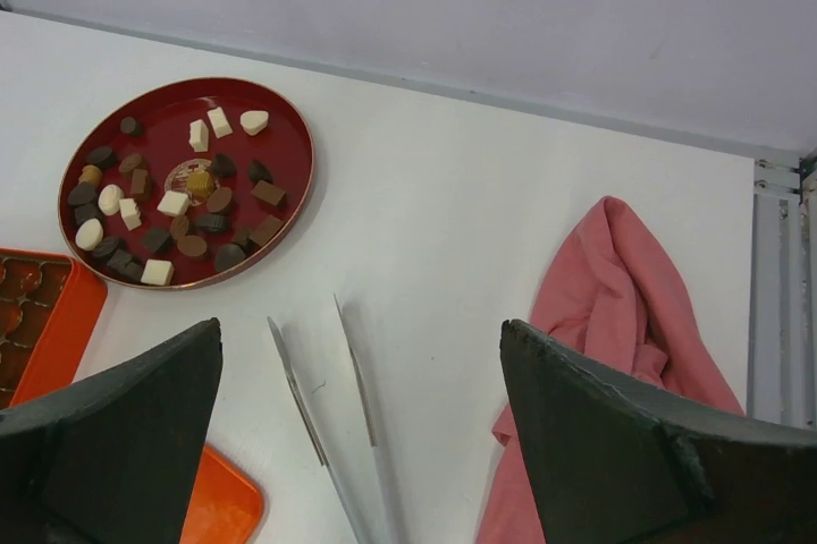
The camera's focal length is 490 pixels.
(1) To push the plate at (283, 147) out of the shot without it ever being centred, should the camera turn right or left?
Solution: right
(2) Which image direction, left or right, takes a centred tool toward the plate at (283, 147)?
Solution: left
